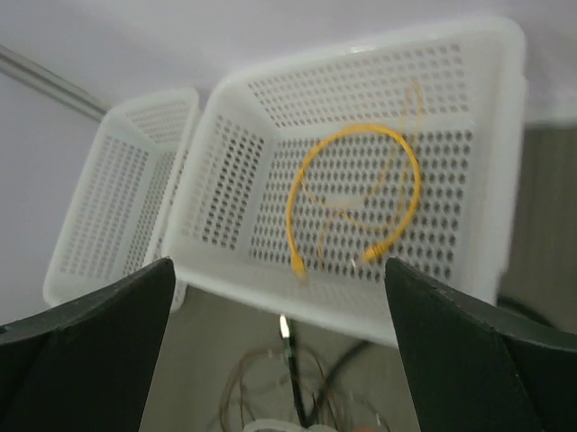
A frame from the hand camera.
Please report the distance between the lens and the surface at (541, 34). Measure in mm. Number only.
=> 283
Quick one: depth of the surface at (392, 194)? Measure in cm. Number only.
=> 38.5
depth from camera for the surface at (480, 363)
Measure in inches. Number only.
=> 3.1
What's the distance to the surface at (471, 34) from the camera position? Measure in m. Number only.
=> 0.285
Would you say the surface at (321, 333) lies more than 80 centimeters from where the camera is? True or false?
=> false
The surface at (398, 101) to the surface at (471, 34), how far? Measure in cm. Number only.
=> 10.3
